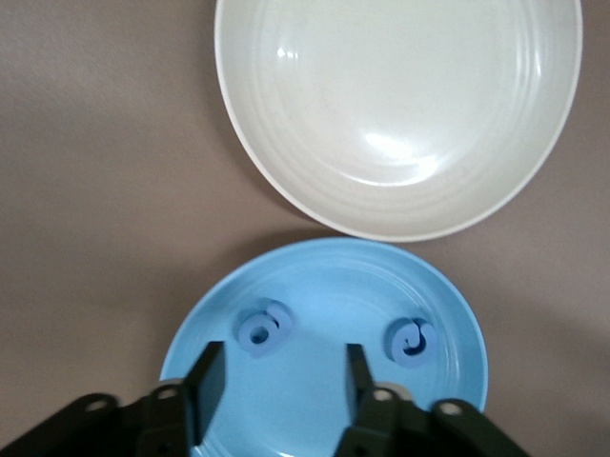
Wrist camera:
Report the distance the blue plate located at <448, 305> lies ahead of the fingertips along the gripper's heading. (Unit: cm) 6.1
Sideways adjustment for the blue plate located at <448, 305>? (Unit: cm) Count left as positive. -9.6
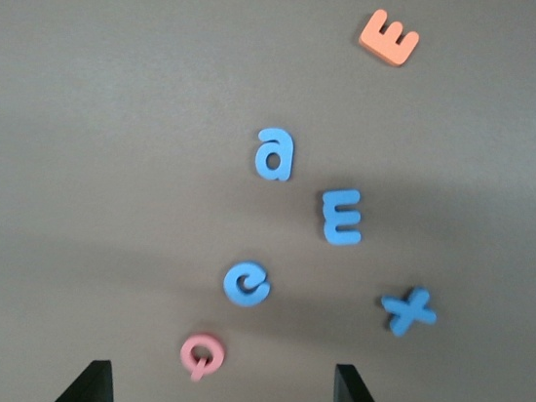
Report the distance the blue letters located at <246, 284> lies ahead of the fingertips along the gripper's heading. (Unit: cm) 11.2
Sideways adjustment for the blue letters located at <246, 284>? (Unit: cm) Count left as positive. -0.9
